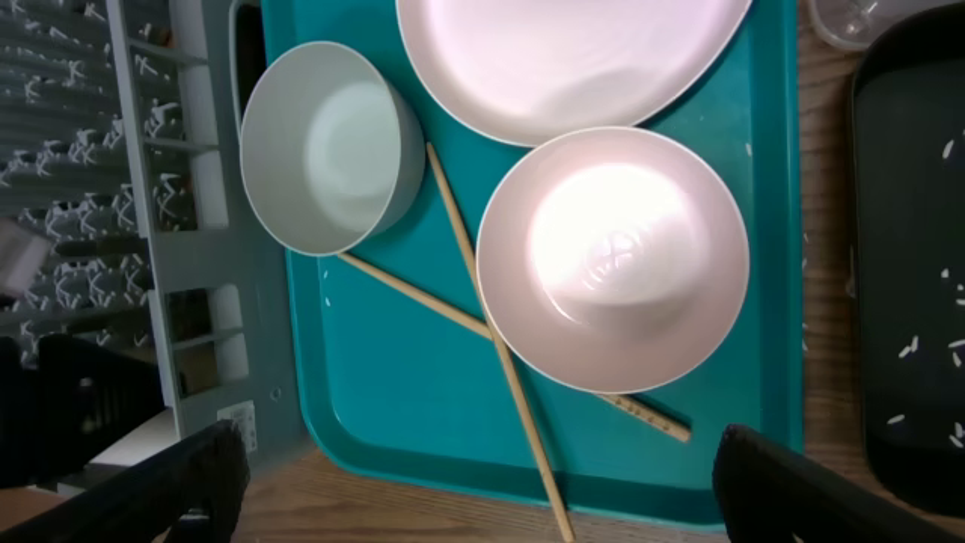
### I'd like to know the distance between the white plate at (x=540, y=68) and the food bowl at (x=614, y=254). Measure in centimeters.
10.8cm

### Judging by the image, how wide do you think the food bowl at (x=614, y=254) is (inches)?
4.7in

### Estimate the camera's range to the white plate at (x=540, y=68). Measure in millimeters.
265mm

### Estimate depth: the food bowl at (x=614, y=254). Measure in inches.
10.2in

